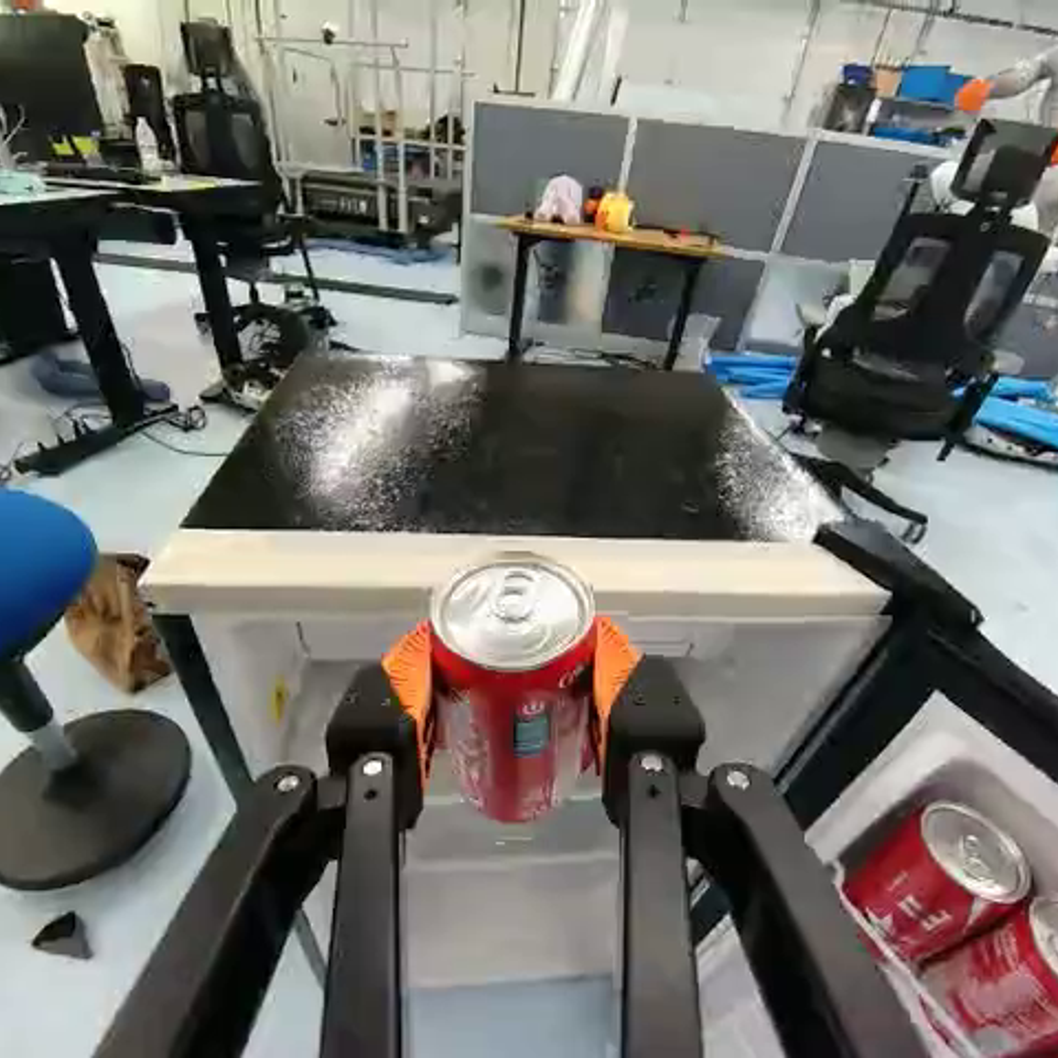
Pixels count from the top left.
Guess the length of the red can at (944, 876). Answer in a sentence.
The overall length of the red can at (944, 876) works out to 0.091 meters.
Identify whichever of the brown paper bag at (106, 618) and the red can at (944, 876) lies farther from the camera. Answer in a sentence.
Measured from the camera, the farther of the brown paper bag at (106, 618) and the red can at (944, 876) is the brown paper bag.
